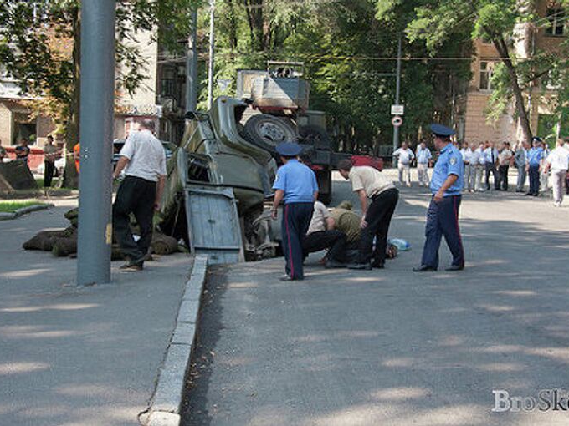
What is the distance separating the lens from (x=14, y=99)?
147 ft

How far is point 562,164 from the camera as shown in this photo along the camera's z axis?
21.9 m

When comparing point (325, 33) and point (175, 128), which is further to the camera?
point (175, 128)

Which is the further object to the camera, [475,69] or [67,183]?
[475,69]

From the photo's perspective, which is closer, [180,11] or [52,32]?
[180,11]

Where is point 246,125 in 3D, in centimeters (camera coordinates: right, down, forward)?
(-83, -191, 1815)

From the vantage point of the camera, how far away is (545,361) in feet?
20.2

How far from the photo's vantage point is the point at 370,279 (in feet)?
32.0

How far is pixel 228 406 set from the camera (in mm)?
5304

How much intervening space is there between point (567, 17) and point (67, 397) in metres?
31.7

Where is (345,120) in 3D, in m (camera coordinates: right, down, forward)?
(3.83, -5.84, 52.60)

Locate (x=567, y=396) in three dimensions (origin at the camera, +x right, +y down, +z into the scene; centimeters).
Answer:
(181, 117, 534)

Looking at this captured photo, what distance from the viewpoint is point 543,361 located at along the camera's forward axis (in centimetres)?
617

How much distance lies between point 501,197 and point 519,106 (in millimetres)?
12458

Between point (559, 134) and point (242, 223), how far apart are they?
27547 millimetres

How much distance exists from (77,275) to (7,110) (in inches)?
1554

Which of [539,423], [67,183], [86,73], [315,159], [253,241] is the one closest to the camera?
[539,423]

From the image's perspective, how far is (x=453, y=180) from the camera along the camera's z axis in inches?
399

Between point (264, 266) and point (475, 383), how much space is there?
18.8ft

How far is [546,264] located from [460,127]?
149 ft

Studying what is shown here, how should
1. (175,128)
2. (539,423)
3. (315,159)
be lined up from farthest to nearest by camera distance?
(175,128) → (315,159) → (539,423)

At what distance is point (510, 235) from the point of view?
14.8 metres

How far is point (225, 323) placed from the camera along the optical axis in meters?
7.65
